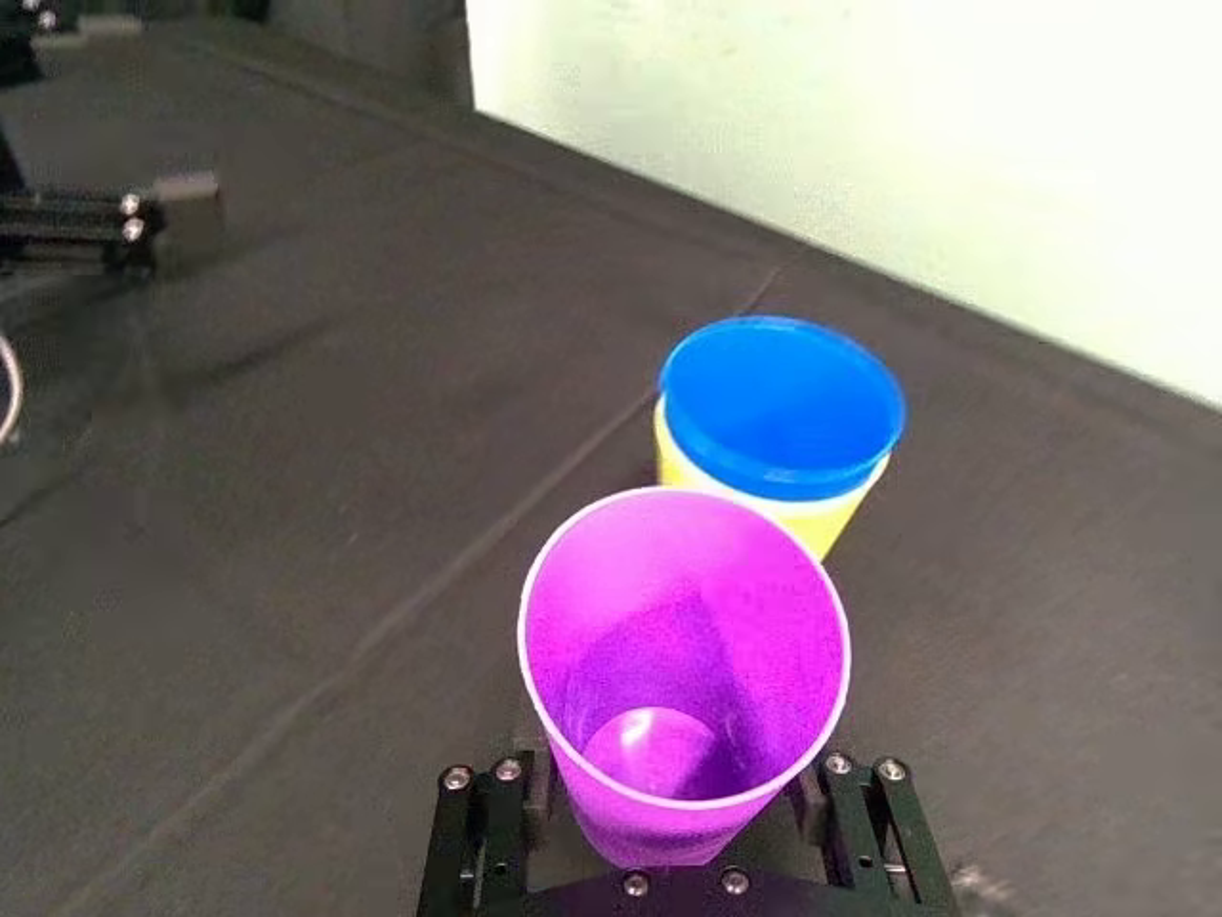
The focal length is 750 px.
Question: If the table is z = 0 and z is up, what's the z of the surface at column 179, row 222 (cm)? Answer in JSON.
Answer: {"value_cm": 9.5}

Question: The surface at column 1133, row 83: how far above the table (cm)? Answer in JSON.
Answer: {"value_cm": 4.8}

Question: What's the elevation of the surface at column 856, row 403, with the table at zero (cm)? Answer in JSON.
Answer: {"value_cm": 8.2}

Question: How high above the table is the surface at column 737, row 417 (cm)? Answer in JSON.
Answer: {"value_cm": 6.1}

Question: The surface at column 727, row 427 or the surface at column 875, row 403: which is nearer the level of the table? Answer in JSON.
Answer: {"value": "surface at column 727, row 427"}

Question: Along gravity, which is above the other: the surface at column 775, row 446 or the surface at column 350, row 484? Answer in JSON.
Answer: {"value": "surface at column 775, row 446"}

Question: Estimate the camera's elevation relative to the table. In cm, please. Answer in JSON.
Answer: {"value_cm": 22.3}

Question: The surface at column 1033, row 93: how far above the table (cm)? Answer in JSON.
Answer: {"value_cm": 2.7}

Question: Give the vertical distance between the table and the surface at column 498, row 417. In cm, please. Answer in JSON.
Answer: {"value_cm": 0.0}

